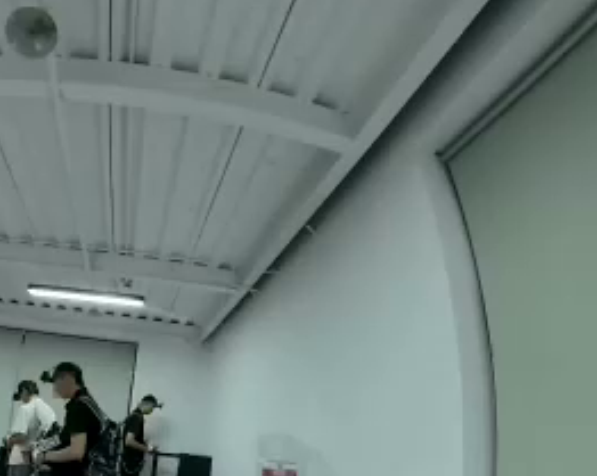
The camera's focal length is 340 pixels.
Hey, which is nearer the camera, the surface at (244, 135) or the surface at (153, 62)?
1. the surface at (153, 62)
2. the surface at (244, 135)

1

Need depth of the surface at (201, 381) from the camera.
1. 9.19 m
2. 4.32 m

2

What's the depth of the surface at (229, 292) in this frame?
1. 1.85 m
2. 3.75 m

2

How far back from the lens is the surface at (67, 294)?
1. 2.79 m
2. 1.45 m
3. 0.75 m
4. 0.39 m

1

how far away is the surface at (292, 386) from the camera in this shot
1. 2.28 m
2. 6.50 m
3. 3.85 m

1

The surface at (131, 183): more than 6 m from the lens or not?
1. Yes
2. No

2

How far from the surface at (201, 381) is the surface at (67, 294)?
1. 2.33 m
2. 1.13 m

1

